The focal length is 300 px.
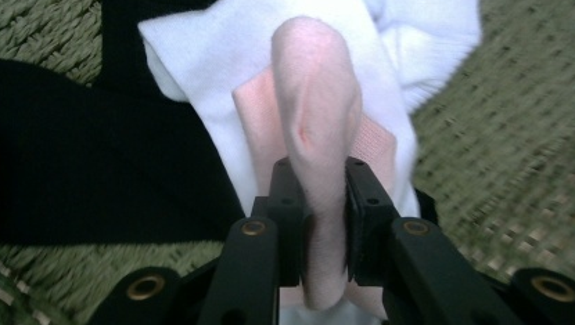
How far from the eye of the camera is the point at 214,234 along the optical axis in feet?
0.483

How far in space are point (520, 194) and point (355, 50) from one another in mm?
123

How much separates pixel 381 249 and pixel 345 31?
0.276 feet

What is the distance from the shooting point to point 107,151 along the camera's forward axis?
0.126 meters

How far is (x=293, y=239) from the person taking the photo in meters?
0.077

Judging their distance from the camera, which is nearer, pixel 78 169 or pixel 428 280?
pixel 428 280

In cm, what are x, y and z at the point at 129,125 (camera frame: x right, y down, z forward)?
(-6.4, -1.5, 12.2)

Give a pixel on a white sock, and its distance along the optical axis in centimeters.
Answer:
(197,53), 11.7 centimeters

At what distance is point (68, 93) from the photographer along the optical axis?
11.6 centimetres

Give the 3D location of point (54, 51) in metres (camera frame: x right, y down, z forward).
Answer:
(-0.105, -0.050, 0.136)

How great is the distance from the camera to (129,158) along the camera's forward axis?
12.7 centimetres

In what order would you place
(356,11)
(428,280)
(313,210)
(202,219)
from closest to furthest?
1. (428,280)
2. (313,210)
3. (356,11)
4. (202,219)

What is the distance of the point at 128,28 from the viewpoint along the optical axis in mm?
129

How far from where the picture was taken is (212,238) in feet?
0.485

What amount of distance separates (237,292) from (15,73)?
12.8 centimetres

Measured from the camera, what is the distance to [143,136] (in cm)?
12.5

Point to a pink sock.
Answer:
(315, 86)

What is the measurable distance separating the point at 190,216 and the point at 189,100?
55 mm

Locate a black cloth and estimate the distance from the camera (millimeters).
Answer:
(85, 168), 129 millimeters

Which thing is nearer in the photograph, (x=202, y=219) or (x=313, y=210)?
(x=313, y=210)
